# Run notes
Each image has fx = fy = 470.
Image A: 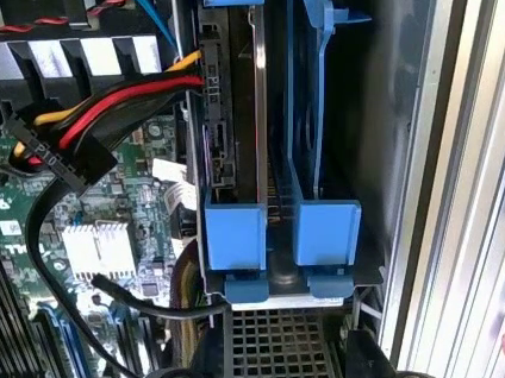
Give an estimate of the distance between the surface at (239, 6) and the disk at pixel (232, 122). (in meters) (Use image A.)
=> I get 0.035 metres.
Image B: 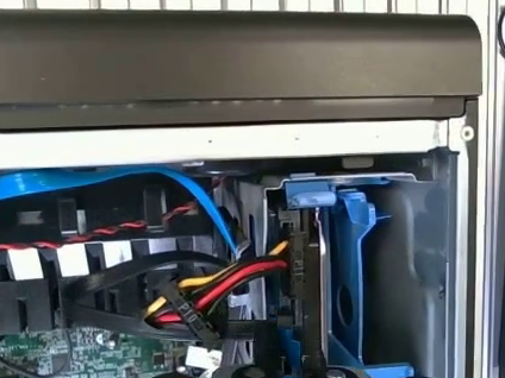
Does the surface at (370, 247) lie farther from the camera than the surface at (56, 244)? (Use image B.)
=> Yep.
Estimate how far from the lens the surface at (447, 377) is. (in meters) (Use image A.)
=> The surface at (447, 377) sits about 0.439 metres away.
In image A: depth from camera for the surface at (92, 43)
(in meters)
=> I'd say 0.185 metres.
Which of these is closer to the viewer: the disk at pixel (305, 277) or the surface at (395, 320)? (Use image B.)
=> The disk at pixel (305, 277) is closer.
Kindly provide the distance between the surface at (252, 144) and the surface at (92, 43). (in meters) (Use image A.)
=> Straight line: 0.081 metres.
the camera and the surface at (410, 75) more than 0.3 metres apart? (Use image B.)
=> Nope.
